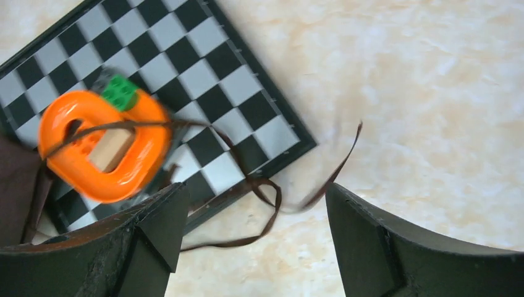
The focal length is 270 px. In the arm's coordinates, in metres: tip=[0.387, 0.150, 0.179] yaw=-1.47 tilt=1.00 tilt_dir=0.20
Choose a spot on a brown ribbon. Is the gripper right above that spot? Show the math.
Brown ribbon: pixel (253, 182)
Where the gripper would land: (278, 185)
Offset right in the image ≈ -0.025 m
Offset up in the image ≈ 0.003 m
Image right, in the arm's axes = (cos(yaw), sin(yaw)) = (cos(-1.47), sin(-1.47)) = (0.101, -0.995)
Image up, in the arm's axes = (-sin(yaw), cos(yaw)) = (0.995, 0.101)
Move = offset right * image right + offset up * image up = -0.025 * (0.101, -0.995) + 0.003 * (0.995, 0.101) = (0.000, 0.025) m
Goal = tip + move = (0.387, 0.150) + (0.000, 0.025) = (0.387, 0.175) m
Distance to move = sqrt(0.000^2 + 0.025^2) = 0.025 m
Lined up (within 0.02 m)? 0.025 >= 0.02, so no
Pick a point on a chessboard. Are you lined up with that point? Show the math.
Chessboard: pixel (170, 41)
Where the gripper would land: (278, 185)
Offset right in the image ≈ -0.125 m
Offset up in the image ≈ 0.168 m
Image right, in the arm's axes = (cos(yaw), sin(yaw)) = (cos(-1.47), sin(-1.47)) = (0.101, -0.995)
Image up, in the arm's axes = (-sin(yaw), cos(yaw)) = (0.995, 0.101)
Move = offset right * image right + offset up * image up = -0.125 * (0.101, -0.995) + 0.168 * (0.995, 0.101) = (0.155, 0.141) m
Goal = tip + move = (0.387, 0.150) + (0.155, 0.141) = (0.542, 0.291) m
Distance to move = sqrt(0.155^2 + 0.141^2) = 0.210 m
Lined up (within 0.02 m)? 0.210 >= 0.02, so no
